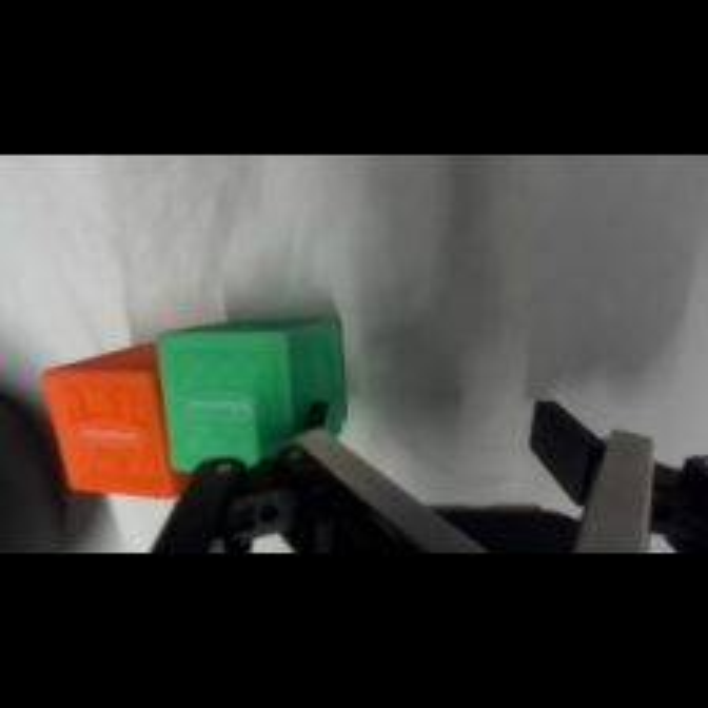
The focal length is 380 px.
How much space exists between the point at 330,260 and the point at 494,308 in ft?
0.248

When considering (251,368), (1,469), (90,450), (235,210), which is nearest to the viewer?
(251,368)

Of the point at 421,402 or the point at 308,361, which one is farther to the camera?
the point at 421,402

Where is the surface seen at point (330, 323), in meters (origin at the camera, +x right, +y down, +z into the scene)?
(-0.011, -0.015, 0.168)

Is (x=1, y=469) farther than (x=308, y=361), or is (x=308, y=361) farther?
(x=1, y=469)

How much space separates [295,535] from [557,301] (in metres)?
0.136

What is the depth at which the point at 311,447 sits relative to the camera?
0.103 m

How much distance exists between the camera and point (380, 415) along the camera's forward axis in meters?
0.183

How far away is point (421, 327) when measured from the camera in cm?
17.2

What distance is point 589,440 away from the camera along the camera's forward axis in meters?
0.114

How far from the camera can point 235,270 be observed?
7.20 inches

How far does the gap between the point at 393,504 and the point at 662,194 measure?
0.518 feet

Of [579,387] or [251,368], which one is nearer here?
[251,368]

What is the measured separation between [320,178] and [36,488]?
0.221m

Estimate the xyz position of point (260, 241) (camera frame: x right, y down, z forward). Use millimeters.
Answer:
(-44, -55, 178)

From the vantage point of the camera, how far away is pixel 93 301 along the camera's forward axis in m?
0.200

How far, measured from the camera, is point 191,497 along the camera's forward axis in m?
0.089

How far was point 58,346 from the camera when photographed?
20.9 cm

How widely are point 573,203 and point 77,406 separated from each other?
8.32 inches

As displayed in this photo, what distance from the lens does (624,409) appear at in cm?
16.3

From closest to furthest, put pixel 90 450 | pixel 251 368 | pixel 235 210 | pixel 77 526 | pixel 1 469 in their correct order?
pixel 251 368, pixel 90 450, pixel 235 210, pixel 1 469, pixel 77 526

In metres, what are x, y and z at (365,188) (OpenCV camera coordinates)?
(0.004, -0.074, 0.165)

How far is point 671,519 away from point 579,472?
0.91 inches
